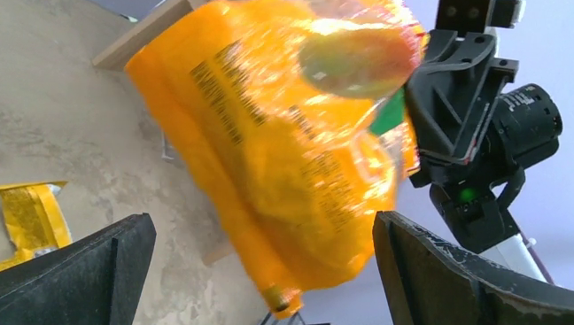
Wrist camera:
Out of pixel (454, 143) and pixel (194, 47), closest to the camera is pixel (194, 47).
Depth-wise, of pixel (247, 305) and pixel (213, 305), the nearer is pixel (213, 305).
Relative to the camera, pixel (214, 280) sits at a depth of 25.0 in.
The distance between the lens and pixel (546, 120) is 13.1 in.
